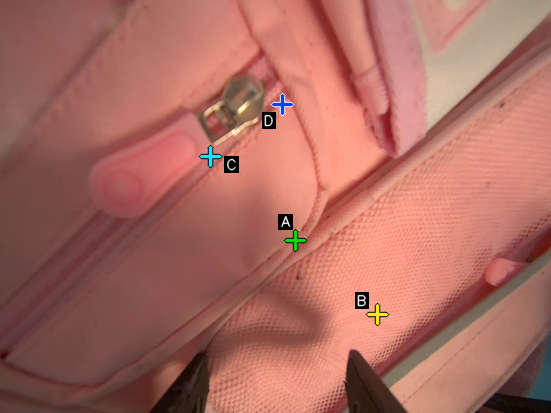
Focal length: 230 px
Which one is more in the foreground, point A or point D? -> Between point A and point D, the lens is nearest to point D.
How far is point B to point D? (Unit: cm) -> Going straight from point B to point D covers 9.8 centimetres.
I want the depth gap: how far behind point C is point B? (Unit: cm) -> The distance from the camera to point B minus the distance to point C comes out to 4.4 centimetres.
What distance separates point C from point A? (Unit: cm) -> From point C to point A it is 4.3 centimetres.
